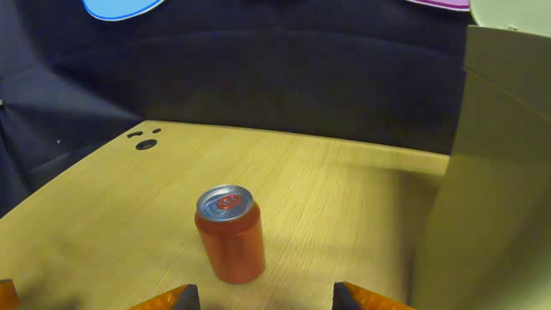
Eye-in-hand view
**What width must the gripper clear to close on the orange pop can?**
5.8 cm

**What's the distance to the orange pop can from the camera position?**
23.7 cm

